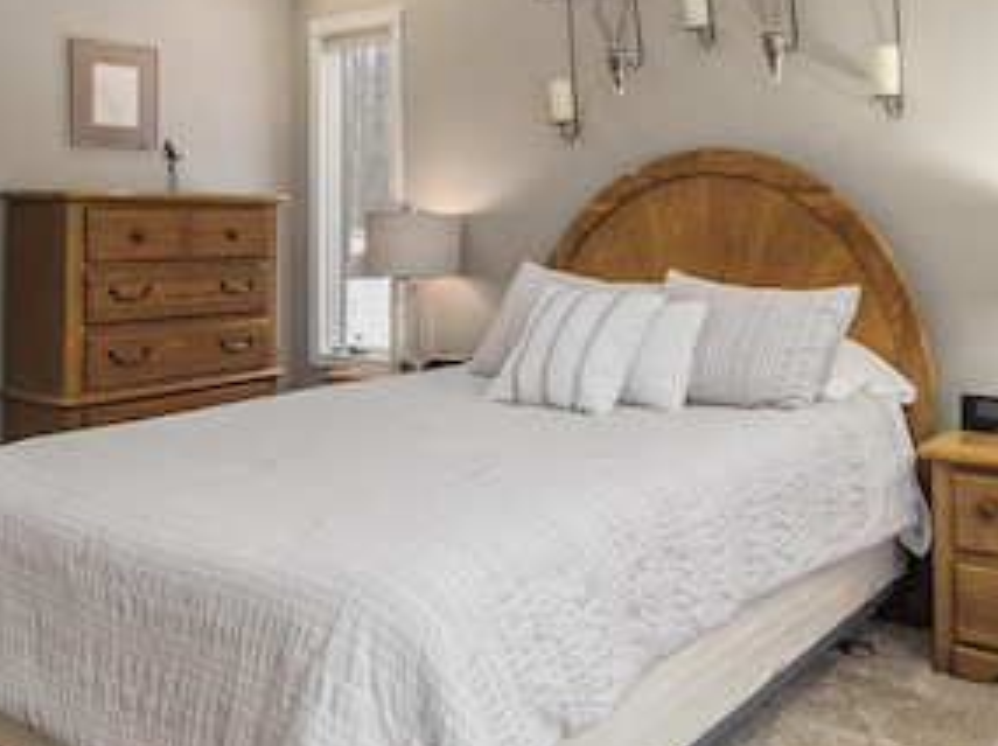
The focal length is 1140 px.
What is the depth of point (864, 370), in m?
3.467
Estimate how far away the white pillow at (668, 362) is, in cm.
324.6
